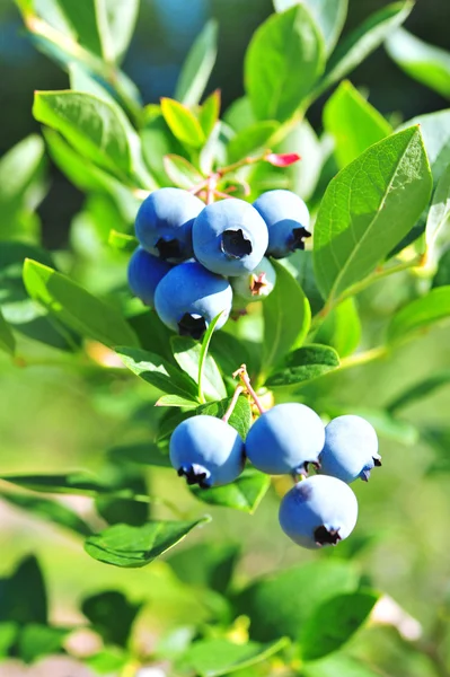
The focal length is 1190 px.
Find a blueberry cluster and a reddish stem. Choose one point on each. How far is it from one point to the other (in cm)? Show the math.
Blueberry cluster: at (292, 457), depth: about 21.2 cm
Reddish stem: at (248, 386), depth: about 22.7 cm
Gap in the image plane: about 1.4 cm
Depth gap = 22.7 - 21.2 = 1.5 cm
Total distance = sqrt(gap in the image plane^2 + depth gap^2) = sqrt(1.4^2 + 1.5^2) = 2.1 cm
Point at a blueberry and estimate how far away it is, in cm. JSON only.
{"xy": [285, 439], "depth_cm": 20.9}
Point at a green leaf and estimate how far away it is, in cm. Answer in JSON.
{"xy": [370, 210], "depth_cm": 23.9}
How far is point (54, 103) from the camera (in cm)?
25.9
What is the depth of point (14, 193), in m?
0.350
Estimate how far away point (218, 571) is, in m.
0.337
